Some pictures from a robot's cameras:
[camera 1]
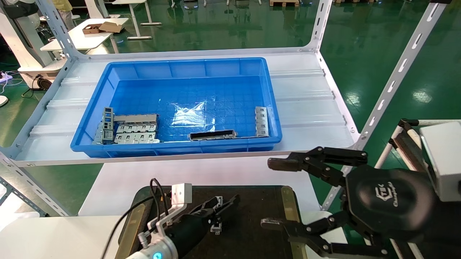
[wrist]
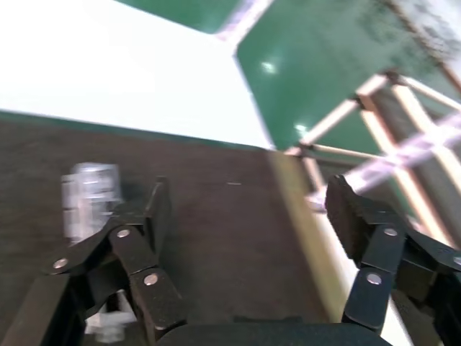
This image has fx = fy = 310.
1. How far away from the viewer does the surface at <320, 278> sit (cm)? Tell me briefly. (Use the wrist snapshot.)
It's 34.5 cm away.
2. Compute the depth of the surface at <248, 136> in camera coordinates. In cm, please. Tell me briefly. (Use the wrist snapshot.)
61.8 cm.
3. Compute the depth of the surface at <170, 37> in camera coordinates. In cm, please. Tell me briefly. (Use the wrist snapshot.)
Around 65.3 cm.
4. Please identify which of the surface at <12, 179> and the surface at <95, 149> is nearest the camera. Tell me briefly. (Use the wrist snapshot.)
I'd say the surface at <12, 179>.
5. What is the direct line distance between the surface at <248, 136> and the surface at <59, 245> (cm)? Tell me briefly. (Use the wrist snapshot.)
44.5 cm or so.
